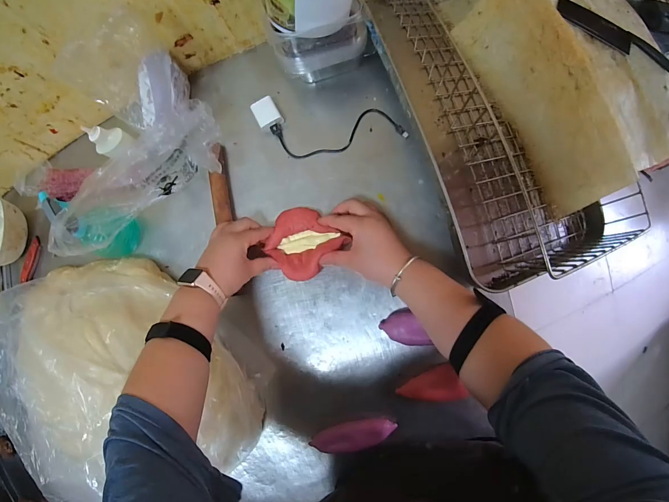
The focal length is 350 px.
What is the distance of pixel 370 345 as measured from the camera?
1.572 feet

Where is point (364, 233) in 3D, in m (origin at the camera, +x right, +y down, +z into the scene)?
(0.037, -0.021, 0.422)

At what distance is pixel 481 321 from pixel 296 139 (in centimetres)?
37.1

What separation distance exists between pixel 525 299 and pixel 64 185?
1.640 m

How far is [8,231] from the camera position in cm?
49.0

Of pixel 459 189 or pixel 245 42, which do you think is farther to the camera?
pixel 245 42

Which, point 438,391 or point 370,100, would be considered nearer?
point 438,391

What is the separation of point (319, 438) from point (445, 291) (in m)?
0.280

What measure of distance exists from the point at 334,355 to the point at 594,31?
2.554ft

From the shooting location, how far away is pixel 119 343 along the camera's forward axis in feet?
1.362

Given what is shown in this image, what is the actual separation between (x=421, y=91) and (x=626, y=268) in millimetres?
1438

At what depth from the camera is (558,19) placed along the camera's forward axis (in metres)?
0.348

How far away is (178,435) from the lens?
273mm

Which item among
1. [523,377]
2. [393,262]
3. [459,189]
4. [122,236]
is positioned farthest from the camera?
[122,236]

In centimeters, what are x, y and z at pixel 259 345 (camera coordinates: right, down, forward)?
(-10.9, 14.1, 49.5)

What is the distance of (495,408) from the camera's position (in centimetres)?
29.7

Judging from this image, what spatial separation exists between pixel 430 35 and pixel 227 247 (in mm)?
461

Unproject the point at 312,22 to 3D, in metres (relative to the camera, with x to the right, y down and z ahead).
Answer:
(-0.022, -0.287, 0.370)

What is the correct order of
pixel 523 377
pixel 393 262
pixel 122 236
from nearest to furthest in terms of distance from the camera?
pixel 523 377 < pixel 393 262 < pixel 122 236

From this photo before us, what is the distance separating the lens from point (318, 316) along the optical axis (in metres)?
0.490

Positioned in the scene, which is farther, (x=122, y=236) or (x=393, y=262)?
(x=122, y=236)

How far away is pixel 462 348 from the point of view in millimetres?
348

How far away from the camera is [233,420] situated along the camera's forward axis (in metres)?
0.436
